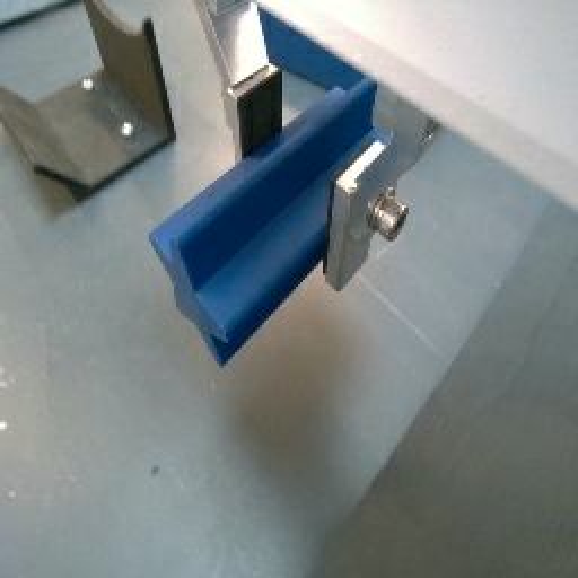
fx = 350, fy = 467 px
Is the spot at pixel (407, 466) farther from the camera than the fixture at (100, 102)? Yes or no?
No
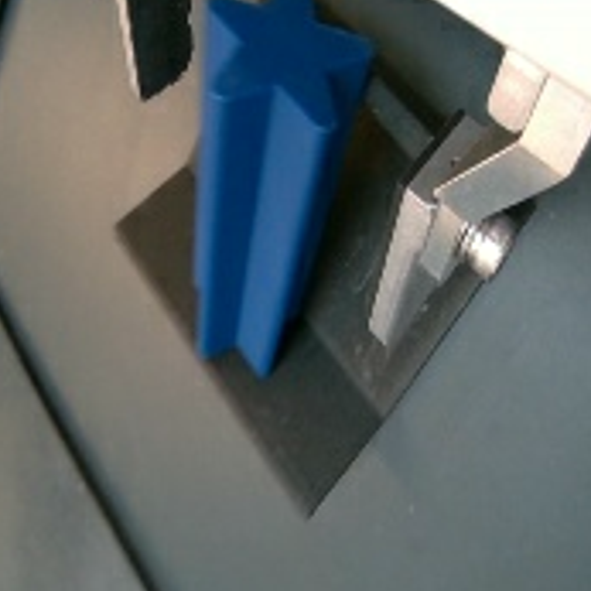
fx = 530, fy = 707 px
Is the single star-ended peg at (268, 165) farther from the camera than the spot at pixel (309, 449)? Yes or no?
No
